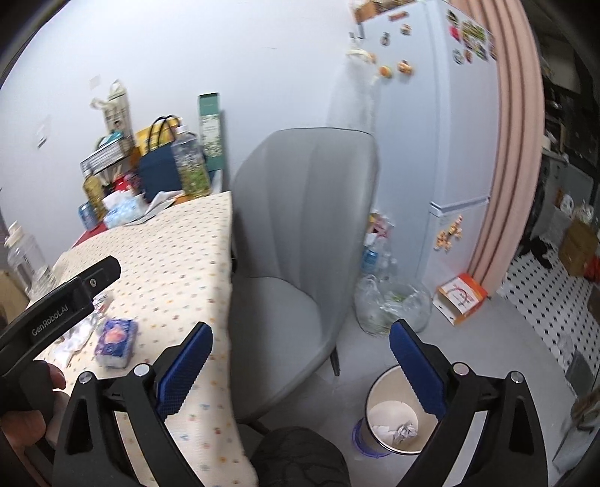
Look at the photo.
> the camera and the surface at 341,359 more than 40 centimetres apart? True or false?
True.
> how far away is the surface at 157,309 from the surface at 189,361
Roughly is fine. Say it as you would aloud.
Twenty-six centimetres.
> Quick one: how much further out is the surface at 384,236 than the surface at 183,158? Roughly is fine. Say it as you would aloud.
Fifty-six centimetres.
